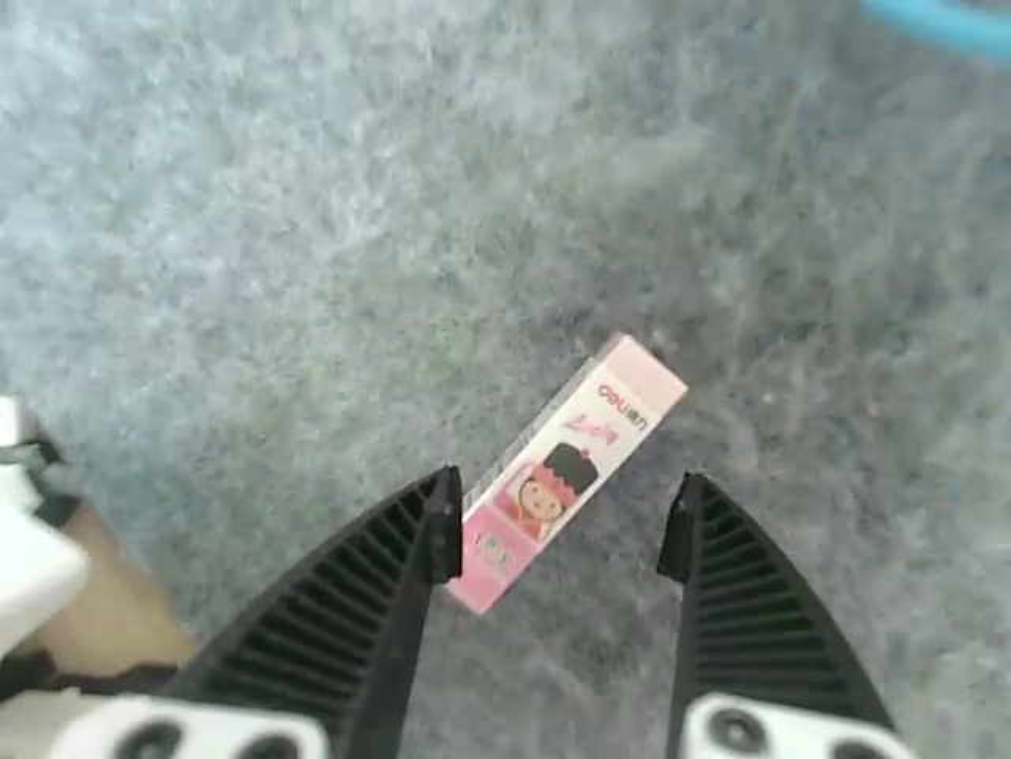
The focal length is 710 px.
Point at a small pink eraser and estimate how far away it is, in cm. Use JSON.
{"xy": [586, 434], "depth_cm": 13.1}
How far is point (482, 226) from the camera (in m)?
0.14
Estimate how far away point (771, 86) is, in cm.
13.2
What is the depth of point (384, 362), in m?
0.14
